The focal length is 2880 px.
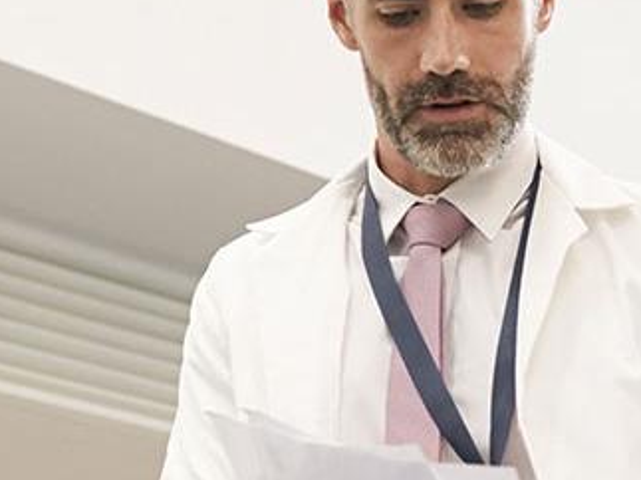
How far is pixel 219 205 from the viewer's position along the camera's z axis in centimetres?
475

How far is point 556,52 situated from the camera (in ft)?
17.2

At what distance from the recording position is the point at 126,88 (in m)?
4.25

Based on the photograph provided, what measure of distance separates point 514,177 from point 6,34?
192cm

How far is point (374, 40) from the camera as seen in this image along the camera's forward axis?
222 cm

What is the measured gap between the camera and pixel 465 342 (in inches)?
85.2

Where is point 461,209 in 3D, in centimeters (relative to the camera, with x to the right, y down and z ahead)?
(11, -2, 221)

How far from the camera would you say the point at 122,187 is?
183 inches

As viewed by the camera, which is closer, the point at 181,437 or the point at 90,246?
the point at 181,437

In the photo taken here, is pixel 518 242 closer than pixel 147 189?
Yes

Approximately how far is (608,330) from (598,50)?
3.29 meters

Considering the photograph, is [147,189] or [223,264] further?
[147,189]

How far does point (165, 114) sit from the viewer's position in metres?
4.31

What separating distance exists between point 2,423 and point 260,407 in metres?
2.79

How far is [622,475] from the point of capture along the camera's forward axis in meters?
2.07

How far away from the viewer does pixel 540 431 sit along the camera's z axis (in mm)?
2095

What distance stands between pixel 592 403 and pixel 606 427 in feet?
0.07

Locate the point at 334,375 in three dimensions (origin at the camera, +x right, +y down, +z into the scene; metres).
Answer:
(0.01, 0.10, 2.14)

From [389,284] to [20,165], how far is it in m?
2.41

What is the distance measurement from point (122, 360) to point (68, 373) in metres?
0.18

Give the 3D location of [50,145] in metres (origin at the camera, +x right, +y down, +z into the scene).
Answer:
(-0.41, -0.14, 4.41)
